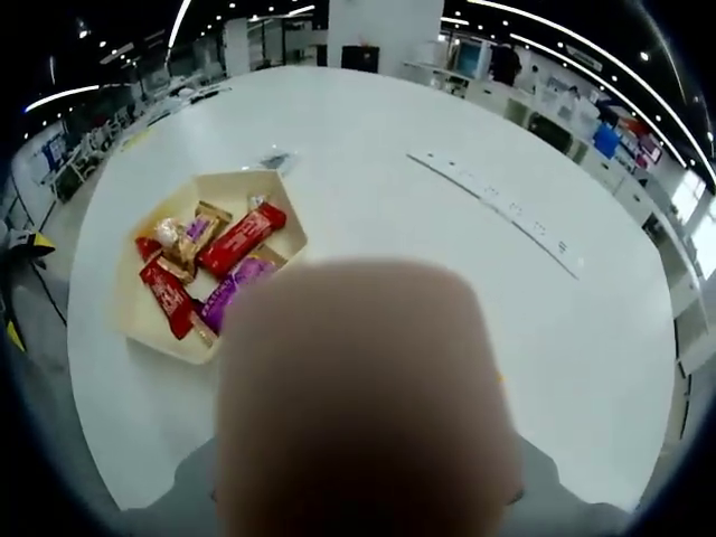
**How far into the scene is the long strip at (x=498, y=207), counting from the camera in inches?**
10.3 inches

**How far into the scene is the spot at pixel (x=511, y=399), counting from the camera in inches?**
5.2 inches

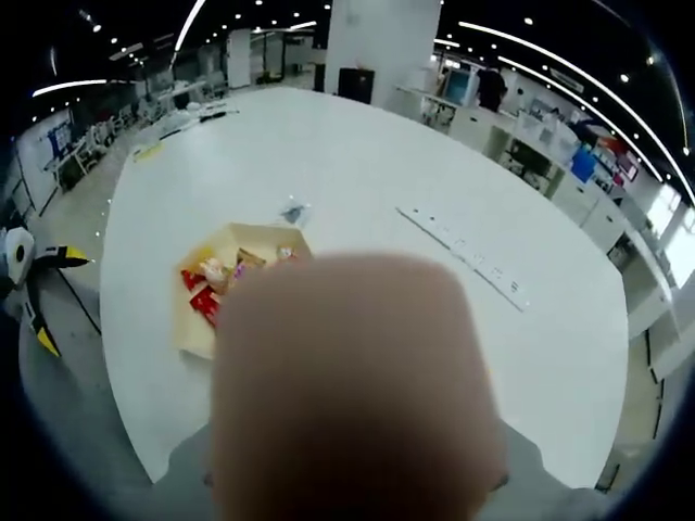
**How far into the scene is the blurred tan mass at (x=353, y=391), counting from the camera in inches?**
2.8 inches

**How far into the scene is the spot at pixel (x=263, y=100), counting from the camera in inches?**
39.9 inches

